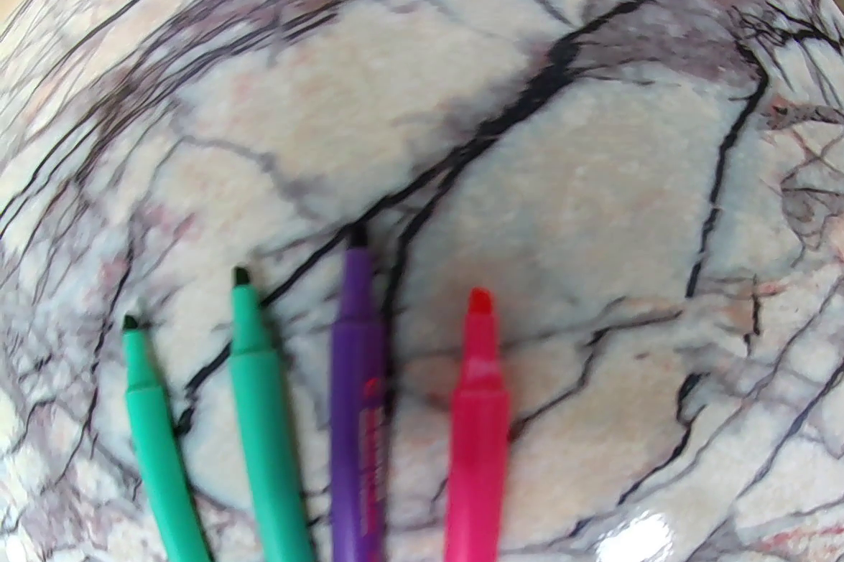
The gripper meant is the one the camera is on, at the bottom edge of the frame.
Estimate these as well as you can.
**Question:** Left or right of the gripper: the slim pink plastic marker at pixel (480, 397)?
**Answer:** right

